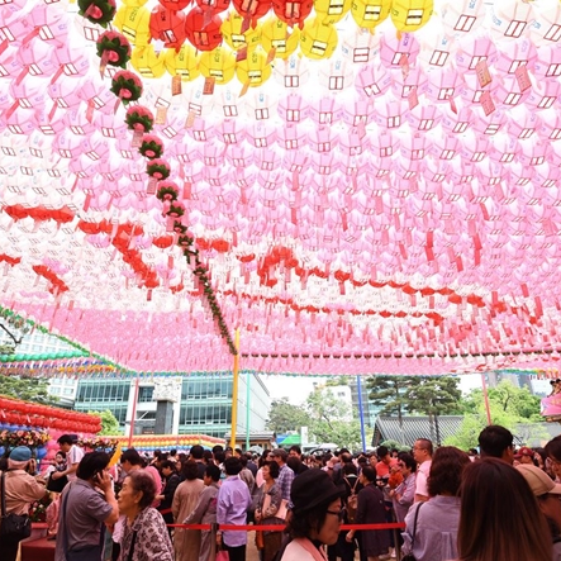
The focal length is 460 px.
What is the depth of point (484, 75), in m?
3.107
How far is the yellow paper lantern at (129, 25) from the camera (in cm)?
297.5
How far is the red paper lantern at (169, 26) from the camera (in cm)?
262.1
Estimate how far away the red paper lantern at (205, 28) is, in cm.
260.0
